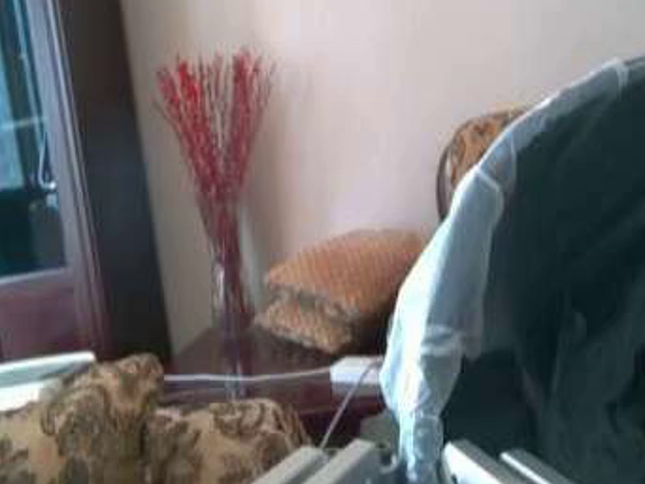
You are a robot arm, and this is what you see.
Input: Is pixel column 425, row 38 more than 1 meter from where the picture was taken? True or false?
Output: true
Input: I want to know how far pixel column 174, row 198 is from the camera.
Output: 2.40 meters
Input: What distance separates pixel column 344, row 157 from the camera?
Output: 2.23 meters
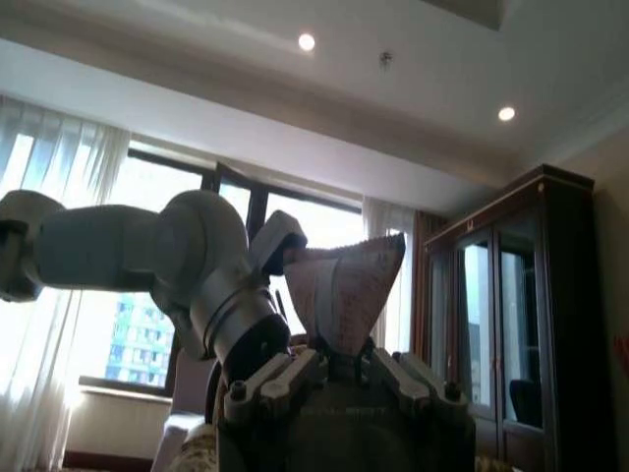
Input: Is pixel column 167, row 142 more than 6 meters from where the picture was taken? True or false?
Output: false
Input: I want to know how far pixel column 504, row 394 is from the camera.
Output: 2.22 meters
Input: What distance separates pixel column 290, row 27 from the camera?
Output: 2.05 meters
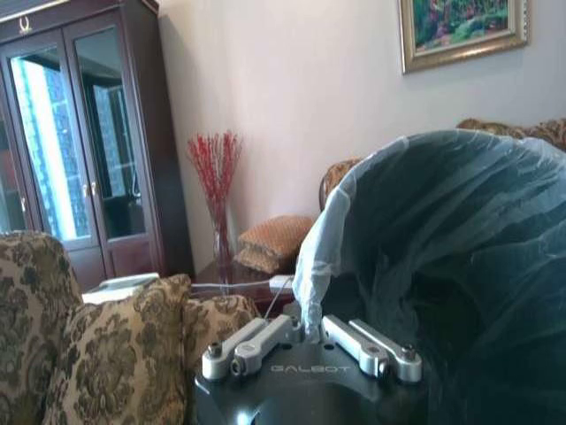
Input: Is pixel column 405, row 79 more than 4 meters from where the picture was taken? True or false?
Output: false
Input: I want to know how far pixel column 249, row 206 is from the camera.
Output: 2.28 meters
Input: What distance separates pixel column 325, row 53 from the camera?
Output: 2.09 meters
